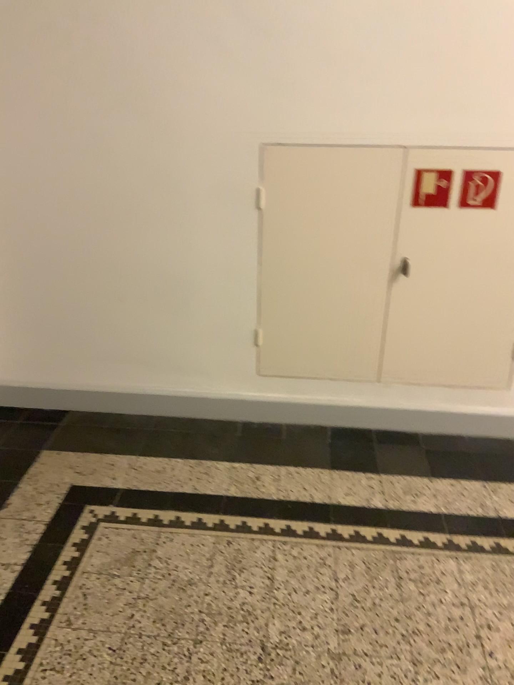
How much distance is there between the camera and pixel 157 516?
6.77ft

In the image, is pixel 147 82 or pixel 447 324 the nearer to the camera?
pixel 147 82

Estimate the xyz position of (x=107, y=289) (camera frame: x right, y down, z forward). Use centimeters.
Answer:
(-65, -20, 251)

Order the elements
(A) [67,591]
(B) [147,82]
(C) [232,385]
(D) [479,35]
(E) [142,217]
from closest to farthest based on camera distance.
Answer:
(A) [67,591] → (D) [479,35] → (B) [147,82] → (E) [142,217] → (C) [232,385]

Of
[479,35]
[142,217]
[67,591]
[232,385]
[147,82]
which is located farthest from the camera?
[232,385]

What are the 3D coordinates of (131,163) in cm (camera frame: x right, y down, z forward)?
(-50, -68, 227)

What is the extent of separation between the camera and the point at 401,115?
81.5 inches

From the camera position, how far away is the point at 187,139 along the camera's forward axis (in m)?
2.20

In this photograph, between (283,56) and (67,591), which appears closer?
(67,591)

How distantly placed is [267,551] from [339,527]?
0.29m

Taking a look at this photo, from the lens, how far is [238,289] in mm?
2430

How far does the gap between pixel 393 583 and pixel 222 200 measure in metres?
1.52

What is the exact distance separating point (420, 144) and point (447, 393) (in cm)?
105

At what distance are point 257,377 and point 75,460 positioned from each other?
0.85 m

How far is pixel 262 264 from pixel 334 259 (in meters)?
0.30

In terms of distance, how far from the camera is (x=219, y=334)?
252 cm

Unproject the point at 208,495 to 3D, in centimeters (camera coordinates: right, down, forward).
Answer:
(-18, 61, 218)

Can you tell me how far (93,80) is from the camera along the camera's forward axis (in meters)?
2.17

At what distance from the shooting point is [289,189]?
2230 millimetres

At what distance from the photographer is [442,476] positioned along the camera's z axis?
232cm

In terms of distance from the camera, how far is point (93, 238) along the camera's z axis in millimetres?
2422

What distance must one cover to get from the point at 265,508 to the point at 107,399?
998mm

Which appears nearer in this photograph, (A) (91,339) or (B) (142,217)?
(B) (142,217)
